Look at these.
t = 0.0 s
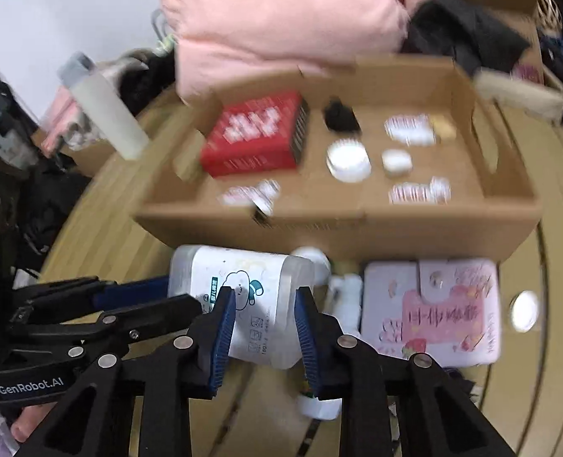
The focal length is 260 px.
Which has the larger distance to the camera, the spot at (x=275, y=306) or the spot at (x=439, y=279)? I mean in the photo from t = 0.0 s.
The spot at (x=439, y=279).

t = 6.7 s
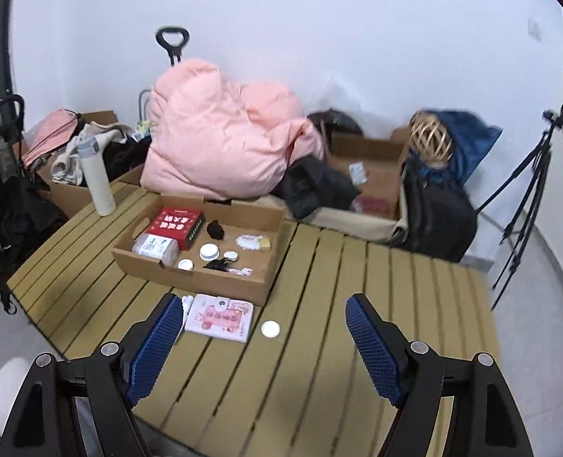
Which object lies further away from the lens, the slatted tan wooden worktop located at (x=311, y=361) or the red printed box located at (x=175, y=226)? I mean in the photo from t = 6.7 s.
The red printed box.

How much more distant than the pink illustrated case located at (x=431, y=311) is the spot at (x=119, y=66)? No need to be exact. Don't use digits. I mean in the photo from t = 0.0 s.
Thirty-four centimetres.

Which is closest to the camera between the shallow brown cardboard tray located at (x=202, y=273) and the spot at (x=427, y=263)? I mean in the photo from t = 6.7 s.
The shallow brown cardboard tray located at (x=202, y=273).

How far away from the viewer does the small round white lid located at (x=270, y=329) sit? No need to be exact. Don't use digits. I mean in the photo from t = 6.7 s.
Forty centimetres.

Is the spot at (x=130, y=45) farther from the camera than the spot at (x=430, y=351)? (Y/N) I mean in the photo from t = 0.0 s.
Y.

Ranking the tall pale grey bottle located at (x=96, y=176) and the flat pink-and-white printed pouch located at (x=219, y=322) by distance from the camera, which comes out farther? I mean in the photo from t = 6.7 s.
The tall pale grey bottle.

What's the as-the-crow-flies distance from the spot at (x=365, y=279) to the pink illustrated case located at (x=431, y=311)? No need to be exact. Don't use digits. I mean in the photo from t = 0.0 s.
Five centimetres.

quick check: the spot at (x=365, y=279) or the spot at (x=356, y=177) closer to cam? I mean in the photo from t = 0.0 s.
The spot at (x=365, y=279).

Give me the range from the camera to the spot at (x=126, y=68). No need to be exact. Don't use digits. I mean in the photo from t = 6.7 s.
Ninety-seven centimetres.

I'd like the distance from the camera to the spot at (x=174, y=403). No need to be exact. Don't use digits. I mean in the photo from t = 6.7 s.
Twenty-nine centimetres.

